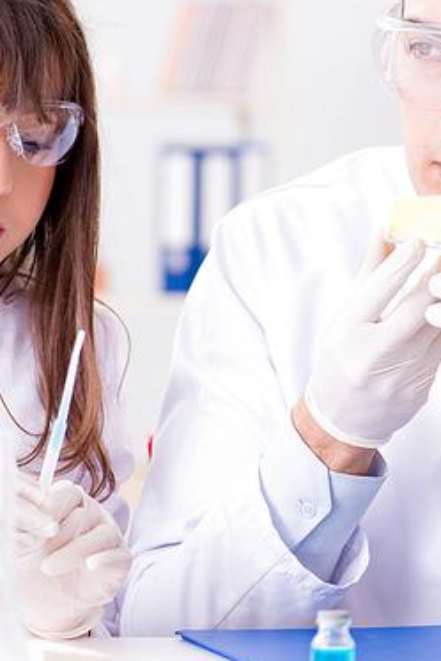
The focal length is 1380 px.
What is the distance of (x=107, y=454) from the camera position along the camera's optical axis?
188cm

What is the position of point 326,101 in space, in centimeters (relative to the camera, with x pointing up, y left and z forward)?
(76, -35, 452)

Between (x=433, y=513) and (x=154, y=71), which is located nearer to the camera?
(x=433, y=513)

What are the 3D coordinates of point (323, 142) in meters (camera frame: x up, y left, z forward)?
(0.62, -0.34, 4.54)

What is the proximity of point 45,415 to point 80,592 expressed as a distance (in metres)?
0.44

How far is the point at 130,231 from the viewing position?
4392mm

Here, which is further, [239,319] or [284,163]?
[284,163]

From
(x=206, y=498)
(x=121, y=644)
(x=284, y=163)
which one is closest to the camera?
(x=121, y=644)

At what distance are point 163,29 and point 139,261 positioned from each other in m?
0.75

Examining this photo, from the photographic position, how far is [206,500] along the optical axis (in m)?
1.73

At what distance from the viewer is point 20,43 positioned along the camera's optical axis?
1.69 metres

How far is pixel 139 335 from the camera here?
437cm

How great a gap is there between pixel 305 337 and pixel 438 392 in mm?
197

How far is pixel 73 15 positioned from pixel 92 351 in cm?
45

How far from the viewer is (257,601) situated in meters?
1.57

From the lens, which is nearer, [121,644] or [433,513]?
[121,644]

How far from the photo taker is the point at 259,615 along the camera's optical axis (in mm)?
1580

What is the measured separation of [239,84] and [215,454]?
7.70 ft

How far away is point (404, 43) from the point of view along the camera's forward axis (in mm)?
1706

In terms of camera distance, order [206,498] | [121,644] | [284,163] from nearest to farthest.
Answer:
[121,644] < [206,498] < [284,163]

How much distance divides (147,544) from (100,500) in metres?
0.15

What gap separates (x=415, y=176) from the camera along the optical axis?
1782mm

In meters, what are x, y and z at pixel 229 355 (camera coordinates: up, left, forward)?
(-0.03, -0.01, 1.88)
